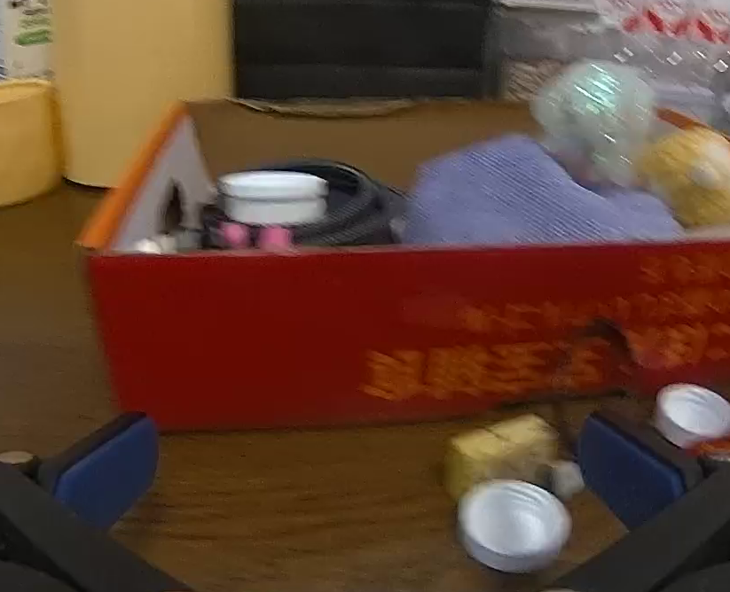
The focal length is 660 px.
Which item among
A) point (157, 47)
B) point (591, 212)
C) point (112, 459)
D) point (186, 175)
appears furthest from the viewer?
point (157, 47)

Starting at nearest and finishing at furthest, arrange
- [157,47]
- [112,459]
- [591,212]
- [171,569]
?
1. [112,459]
2. [171,569]
3. [591,212]
4. [157,47]

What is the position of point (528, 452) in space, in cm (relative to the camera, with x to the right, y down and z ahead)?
(5.0, 4.8, 19.6)

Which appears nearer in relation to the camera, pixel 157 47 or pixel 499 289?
pixel 499 289

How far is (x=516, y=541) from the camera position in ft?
0.575

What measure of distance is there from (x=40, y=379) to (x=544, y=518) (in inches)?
7.89

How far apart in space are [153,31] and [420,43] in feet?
0.822

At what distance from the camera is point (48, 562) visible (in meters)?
0.069

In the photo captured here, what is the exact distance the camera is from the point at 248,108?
391 mm

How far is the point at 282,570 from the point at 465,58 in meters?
0.500

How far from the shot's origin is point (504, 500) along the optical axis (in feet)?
0.615

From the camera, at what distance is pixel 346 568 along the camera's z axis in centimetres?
17.7

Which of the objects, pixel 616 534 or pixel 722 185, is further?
pixel 722 185

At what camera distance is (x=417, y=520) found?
19.4cm

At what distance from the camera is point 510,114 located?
1.352 feet

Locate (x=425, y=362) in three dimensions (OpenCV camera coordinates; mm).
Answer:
(20, 22, 219)

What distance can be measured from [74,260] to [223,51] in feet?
0.658

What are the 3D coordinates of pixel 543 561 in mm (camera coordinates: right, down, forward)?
(51, 77, 175)

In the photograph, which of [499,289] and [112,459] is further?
[499,289]

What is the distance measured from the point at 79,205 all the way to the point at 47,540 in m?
0.397

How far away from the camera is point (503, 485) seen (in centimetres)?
19.2

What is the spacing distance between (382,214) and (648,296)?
4.88 inches

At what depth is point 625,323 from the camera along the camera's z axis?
223 millimetres
